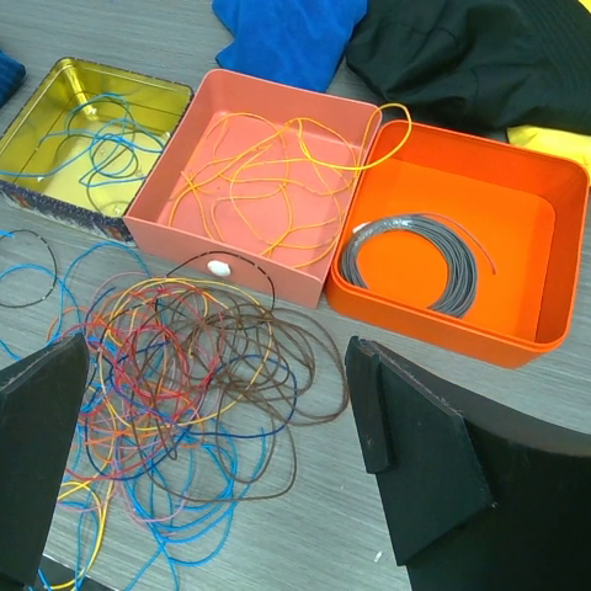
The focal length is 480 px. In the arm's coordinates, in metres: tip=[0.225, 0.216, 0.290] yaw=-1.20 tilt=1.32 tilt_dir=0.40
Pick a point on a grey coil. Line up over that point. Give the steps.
Grey coil: pixel (458, 296)
Going straight down, the gripper lands at: (261, 459)
Offset right in the picture ≈ 0.179 m
Offset up in the picture ≈ 0.135 m
Picture right, in the arm's axes = (cos(yaw), sin(yaw)) = (cos(-1.20), sin(-1.20)) = (0.362, -0.932)
Picture up, in the arm's axes = (-sin(yaw), cos(yaw)) = (0.932, 0.362)
Move = offset right · picture right + offset up · picture up = 0.179 · (0.362, -0.932) + 0.135 · (0.932, 0.362) = (0.191, -0.118) m
New position = tip + move = (0.225, 0.216) + (0.191, -0.118) = (0.416, 0.098) m
Distance to move = √(0.191² + (-0.118)²) = 0.225 m
Lined up to begin with (within 0.02 m)? 0.225 ≥ 0.02, so no
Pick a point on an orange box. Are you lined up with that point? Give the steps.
Orange box: pixel (521, 200)
Going straight down, the gripper lands at: (261, 459)
Offset right in the picture ≈ 0.260 m
Offset up in the picture ≈ 0.237 m
Picture right, in the arm's axes = (cos(yaw), sin(yaw)) = (cos(-1.20), sin(-1.20)) = (0.362, -0.932)
Picture up, in the arm's axes = (-sin(yaw), cos(yaw)) = (0.932, 0.362)
Move = offset right · picture right + offset up · picture up = 0.260 · (0.362, -0.932) + 0.237 · (0.932, 0.362) = (0.315, -0.157) m
New position = tip + move = (0.225, 0.216) + (0.315, -0.157) = (0.540, 0.059) m
Distance to move = √(0.315² + (-0.157)²) = 0.352 m
Lined up (within 0.02 m)? 0.352 ≥ 0.02, so no
